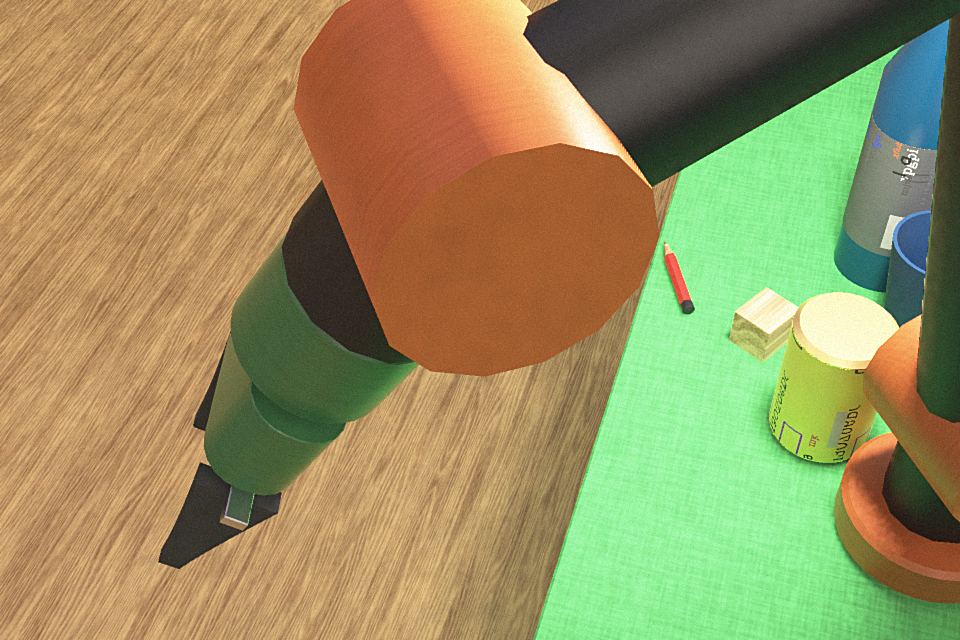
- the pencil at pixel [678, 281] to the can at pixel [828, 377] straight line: 21.3 centimeters
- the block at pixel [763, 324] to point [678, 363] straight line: 7.2 centimeters
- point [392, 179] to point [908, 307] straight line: 70.3 centimeters
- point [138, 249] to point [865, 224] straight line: 143.5 centimeters
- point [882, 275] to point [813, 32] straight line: 65.4 centimeters
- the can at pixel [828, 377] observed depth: 88.7 centimeters
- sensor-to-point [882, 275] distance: 106.7 centimeters
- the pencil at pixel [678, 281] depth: 107.3 centimeters
